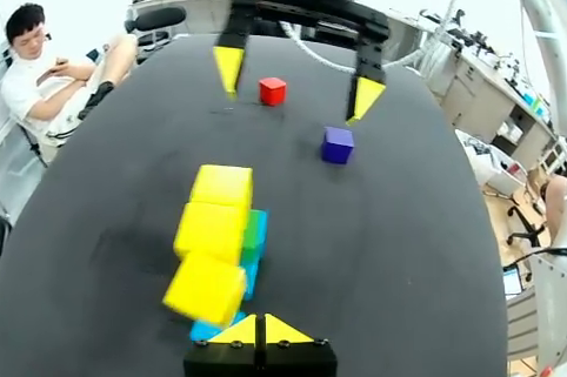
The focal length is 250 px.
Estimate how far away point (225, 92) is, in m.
0.36
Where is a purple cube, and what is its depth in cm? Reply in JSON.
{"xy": [338, 145], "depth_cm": 26.0}
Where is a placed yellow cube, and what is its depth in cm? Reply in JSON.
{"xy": [209, 229], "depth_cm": 13.6}
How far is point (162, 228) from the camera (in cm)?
23.4
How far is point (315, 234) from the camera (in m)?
0.23
